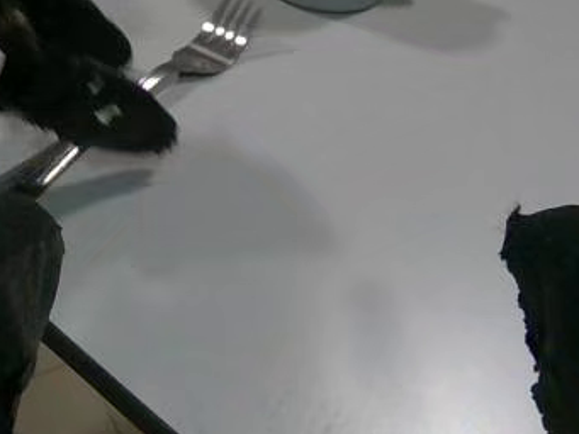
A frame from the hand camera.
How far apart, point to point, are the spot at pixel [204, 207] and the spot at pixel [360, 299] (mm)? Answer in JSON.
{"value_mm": 68}
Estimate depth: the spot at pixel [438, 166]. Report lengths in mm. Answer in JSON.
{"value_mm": 304}
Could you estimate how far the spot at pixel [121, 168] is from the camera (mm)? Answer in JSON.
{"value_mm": 269}
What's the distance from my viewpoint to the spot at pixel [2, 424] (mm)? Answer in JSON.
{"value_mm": 75}
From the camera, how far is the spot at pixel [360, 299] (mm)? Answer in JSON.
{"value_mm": 251}
